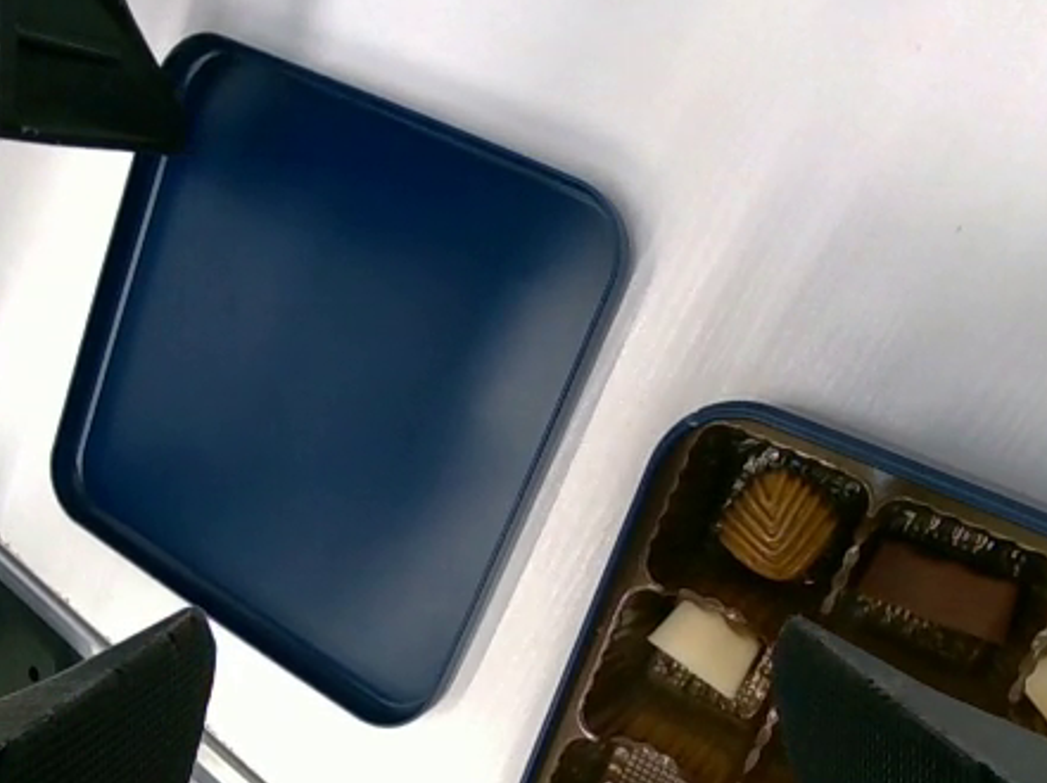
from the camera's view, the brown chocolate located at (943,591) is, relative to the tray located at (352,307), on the right.
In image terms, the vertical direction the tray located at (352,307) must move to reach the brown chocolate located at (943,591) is down.
